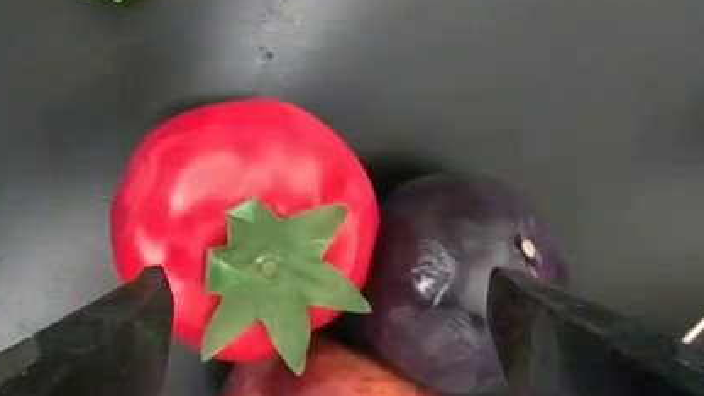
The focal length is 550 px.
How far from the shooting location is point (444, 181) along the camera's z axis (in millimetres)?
162

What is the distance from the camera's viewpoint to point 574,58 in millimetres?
204

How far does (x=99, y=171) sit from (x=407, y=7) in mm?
111

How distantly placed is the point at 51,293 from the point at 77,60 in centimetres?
7.6

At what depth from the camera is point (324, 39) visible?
6.86 inches

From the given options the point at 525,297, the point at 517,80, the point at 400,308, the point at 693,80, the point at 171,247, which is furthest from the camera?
the point at 693,80

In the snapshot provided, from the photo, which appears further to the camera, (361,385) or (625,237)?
(625,237)

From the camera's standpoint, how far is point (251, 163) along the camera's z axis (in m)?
0.12

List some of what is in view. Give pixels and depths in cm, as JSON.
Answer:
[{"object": "purple beet", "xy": [457, 283], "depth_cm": 14.9}, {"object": "red tomato", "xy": [242, 224], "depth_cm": 11.4}]

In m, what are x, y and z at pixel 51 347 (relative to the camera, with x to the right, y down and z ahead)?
(-0.039, 0.019, 0.067)

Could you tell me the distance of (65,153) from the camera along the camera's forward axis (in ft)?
0.52

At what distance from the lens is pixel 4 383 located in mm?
57

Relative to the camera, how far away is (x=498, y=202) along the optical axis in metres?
0.16

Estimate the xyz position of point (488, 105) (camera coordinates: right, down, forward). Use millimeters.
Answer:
(47, -32, 199)

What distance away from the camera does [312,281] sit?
0.392 feet

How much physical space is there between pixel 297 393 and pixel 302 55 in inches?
3.99

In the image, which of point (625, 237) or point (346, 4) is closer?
point (346, 4)

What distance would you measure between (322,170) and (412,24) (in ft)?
0.26
